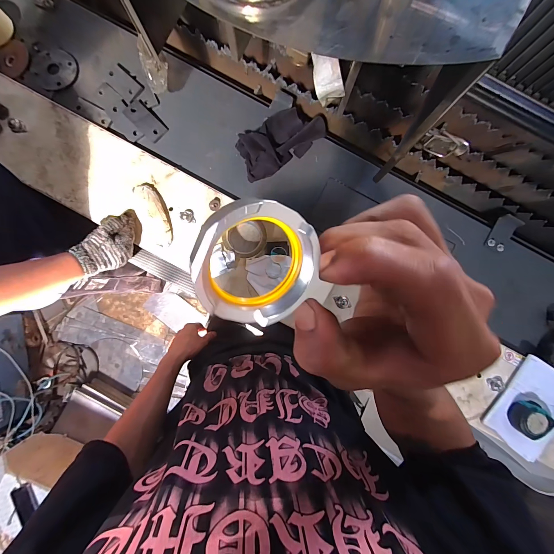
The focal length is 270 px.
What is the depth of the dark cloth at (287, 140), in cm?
65.7
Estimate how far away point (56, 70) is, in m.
0.668
